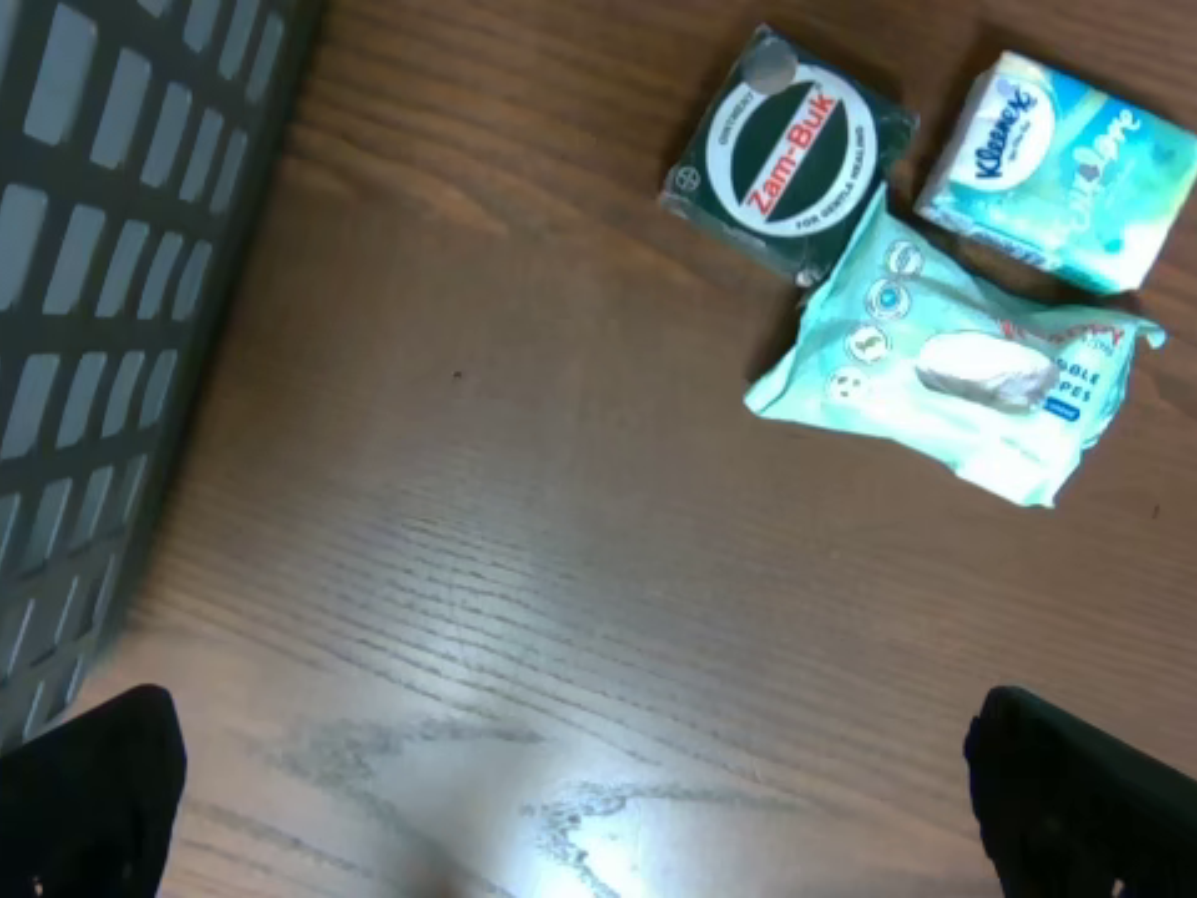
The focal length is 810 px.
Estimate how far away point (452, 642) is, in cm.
31.3
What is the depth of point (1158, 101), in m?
0.282
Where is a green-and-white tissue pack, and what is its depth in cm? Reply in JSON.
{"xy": [1068, 170], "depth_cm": 25.8}
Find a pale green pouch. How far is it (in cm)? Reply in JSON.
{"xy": [941, 365], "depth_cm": 27.2}
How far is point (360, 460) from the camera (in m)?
0.309
